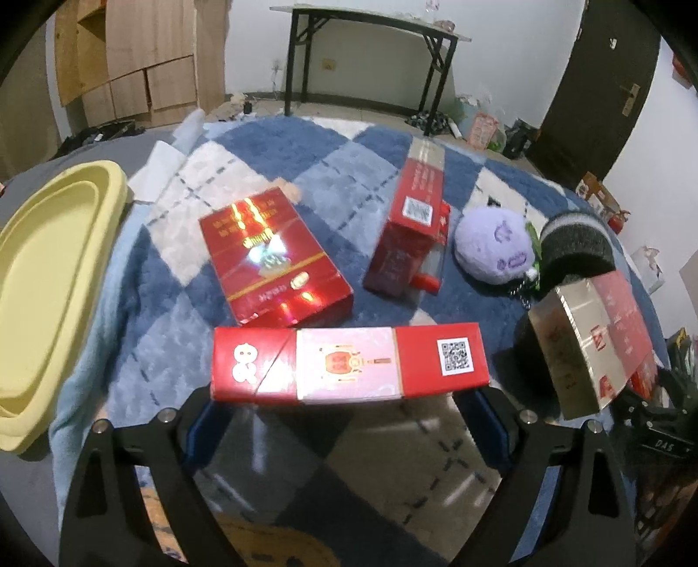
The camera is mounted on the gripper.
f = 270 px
nearest to cam (the blue checked rug at (305, 148)|the purple plush ball at (495, 244)):
the purple plush ball
the QR code at (456, 356) z distance from camera:
0.09 m
the shiny red carton at (274, 257) vs the tall red box at (412, 223) nearer:
the tall red box
